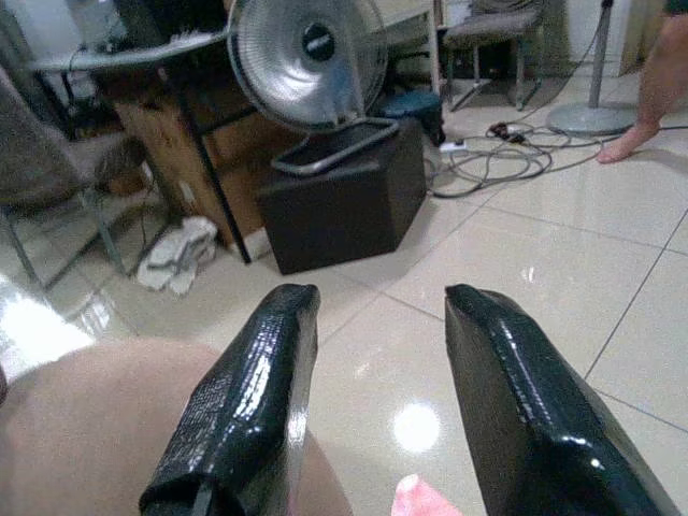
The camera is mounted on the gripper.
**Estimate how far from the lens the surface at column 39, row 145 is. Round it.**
Depth: 123 centimetres.

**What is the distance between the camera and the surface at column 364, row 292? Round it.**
Close to 119 centimetres.

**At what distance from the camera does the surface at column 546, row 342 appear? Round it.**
The surface at column 546, row 342 sits about 7 centimetres away.

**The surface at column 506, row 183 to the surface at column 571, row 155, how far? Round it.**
About 29 centimetres.

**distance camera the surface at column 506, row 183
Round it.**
150 centimetres from the camera.

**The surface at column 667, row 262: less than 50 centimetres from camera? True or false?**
false

